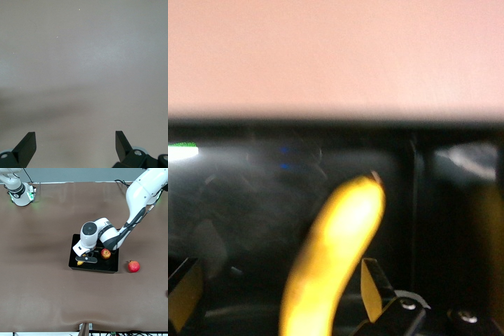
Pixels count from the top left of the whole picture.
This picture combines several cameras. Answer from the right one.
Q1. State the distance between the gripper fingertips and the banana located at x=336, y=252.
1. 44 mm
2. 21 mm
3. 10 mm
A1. 1

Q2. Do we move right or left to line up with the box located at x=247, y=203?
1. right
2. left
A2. 2

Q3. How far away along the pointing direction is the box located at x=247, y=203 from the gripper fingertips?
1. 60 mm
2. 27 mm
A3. 1

